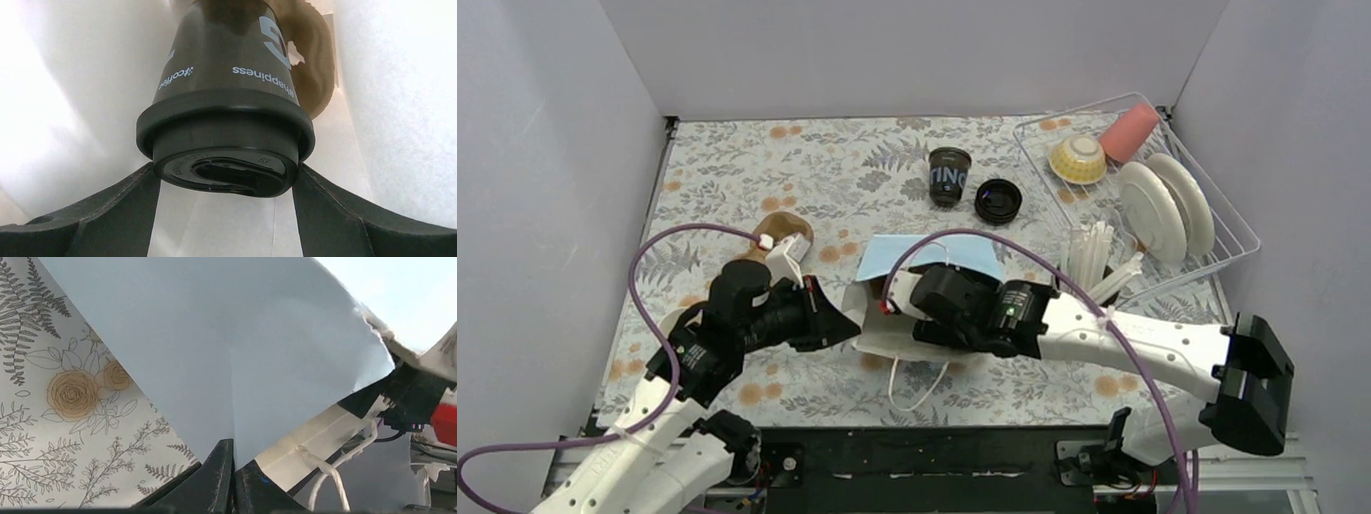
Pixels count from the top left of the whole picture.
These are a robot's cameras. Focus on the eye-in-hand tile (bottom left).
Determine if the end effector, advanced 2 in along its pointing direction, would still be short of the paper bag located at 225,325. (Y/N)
N
